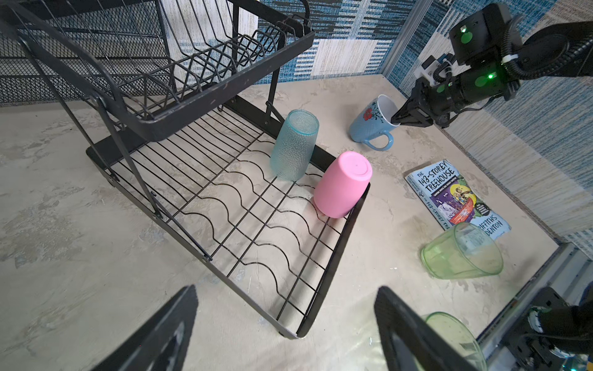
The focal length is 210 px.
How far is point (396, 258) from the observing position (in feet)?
1.308

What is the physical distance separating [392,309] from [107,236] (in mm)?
397

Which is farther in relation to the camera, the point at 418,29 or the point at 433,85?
the point at 418,29

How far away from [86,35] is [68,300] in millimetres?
423

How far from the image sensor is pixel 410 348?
0.070 meters

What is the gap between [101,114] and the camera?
0.163 meters

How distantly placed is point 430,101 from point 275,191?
1.127 ft

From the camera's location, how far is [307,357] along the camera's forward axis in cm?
28.9

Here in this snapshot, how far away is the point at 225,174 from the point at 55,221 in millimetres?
259

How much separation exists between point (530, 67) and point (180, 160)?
1.871 feet

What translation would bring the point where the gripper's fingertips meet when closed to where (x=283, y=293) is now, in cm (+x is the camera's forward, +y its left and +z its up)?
(22.5, 0.6, -11.4)

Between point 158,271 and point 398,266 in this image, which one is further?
point 398,266

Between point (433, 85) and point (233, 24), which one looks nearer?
point (233, 24)

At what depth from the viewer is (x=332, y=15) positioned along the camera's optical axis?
590mm

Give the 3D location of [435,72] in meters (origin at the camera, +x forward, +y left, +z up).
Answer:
(0.417, -0.299, 0.202)

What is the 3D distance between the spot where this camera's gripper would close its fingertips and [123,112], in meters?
0.157

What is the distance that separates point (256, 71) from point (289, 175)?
226mm

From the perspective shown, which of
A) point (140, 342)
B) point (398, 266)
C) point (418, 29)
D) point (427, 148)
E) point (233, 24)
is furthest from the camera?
point (418, 29)

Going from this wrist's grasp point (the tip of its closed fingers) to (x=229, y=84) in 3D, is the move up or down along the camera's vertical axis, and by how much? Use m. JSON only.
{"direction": "up", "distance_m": 0.129}

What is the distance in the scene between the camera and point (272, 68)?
229 millimetres

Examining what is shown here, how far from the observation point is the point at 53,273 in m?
0.282

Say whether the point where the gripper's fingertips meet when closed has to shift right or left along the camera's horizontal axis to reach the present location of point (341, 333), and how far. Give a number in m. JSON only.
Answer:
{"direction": "right", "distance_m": 0.082}

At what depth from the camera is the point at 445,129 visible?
0.721 meters

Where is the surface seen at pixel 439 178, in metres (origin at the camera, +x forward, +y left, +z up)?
(0.508, -0.375, 0.003)

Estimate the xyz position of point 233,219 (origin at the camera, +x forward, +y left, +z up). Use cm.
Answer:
(36.1, 9.2, -6.5)

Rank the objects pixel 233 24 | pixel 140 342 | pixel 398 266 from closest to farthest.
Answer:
pixel 140 342 < pixel 233 24 < pixel 398 266

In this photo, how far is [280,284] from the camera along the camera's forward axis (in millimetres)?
325
